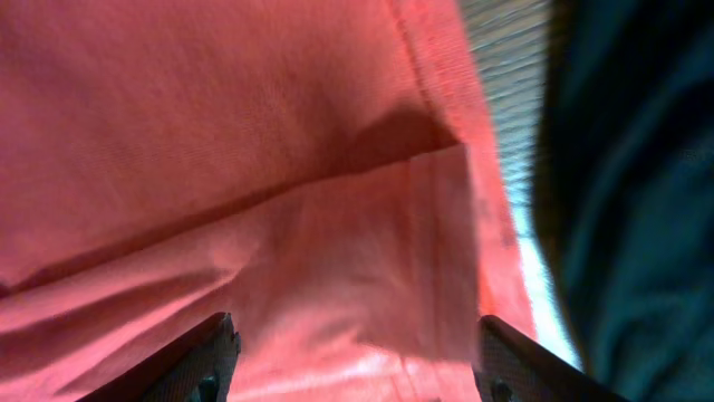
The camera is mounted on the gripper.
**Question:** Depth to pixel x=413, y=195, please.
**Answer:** 4 inches

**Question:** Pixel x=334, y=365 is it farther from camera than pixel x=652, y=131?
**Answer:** yes

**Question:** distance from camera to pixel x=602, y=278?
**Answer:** 4 inches

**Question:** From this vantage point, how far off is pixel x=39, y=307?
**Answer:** 5 inches

